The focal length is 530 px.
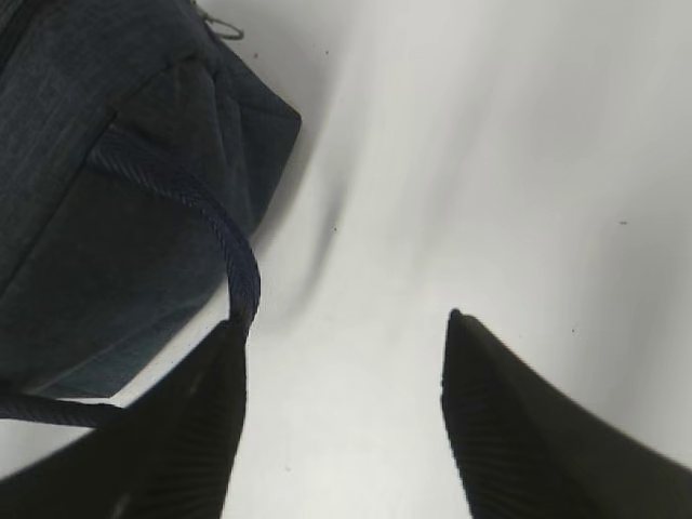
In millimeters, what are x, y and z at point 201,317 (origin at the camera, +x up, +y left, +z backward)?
(-53, 100, -361)

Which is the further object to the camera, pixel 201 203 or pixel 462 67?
pixel 462 67

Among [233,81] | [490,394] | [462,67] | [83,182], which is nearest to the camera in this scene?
[490,394]

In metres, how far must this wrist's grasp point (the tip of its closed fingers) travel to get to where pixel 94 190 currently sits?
0.123

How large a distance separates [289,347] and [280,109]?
152 mm

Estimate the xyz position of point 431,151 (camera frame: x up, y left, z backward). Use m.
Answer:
(0.056, -0.053, -0.340)

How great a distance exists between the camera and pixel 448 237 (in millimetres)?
334

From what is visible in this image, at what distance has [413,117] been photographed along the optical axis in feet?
1.129

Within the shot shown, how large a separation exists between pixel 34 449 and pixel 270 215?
235 millimetres

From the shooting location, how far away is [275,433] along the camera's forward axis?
0.344m

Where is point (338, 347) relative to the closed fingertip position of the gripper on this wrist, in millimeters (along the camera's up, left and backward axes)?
(-44, 5, -220)

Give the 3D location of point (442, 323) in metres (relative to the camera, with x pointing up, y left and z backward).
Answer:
(-0.052, -0.058, -0.330)

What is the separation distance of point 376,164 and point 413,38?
0.086 meters

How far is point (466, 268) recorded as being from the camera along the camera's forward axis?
330 millimetres

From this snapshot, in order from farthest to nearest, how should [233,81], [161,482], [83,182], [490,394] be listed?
[233,81], [83,182], [490,394], [161,482]

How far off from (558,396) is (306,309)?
0.881ft

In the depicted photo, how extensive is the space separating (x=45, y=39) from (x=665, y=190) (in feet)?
1.044

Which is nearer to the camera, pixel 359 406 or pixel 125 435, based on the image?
pixel 125 435

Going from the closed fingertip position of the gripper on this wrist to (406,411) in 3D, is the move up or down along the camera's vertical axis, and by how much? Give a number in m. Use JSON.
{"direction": "down", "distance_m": 0.081}

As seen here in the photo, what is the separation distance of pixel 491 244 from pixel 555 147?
7.0 cm

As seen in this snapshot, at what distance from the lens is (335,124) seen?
1.161 feet

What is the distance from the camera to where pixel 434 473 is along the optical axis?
0.323 metres

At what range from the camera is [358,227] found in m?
0.345

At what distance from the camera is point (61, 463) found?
0.221ft

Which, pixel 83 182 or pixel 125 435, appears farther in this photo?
pixel 83 182

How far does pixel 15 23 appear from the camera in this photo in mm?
184

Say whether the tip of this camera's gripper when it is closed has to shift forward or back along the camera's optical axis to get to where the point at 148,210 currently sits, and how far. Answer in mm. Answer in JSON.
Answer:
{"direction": "forward", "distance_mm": 92}
